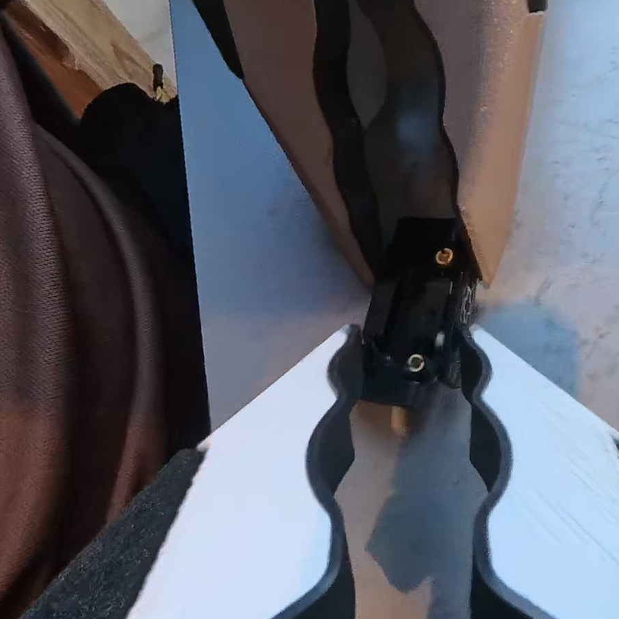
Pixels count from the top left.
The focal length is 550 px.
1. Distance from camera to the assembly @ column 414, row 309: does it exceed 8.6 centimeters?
Yes.
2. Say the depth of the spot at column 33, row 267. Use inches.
8.8 inches.
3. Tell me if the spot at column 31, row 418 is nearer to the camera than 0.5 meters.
Yes.
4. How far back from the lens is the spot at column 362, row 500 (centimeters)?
15.4 centimeters.
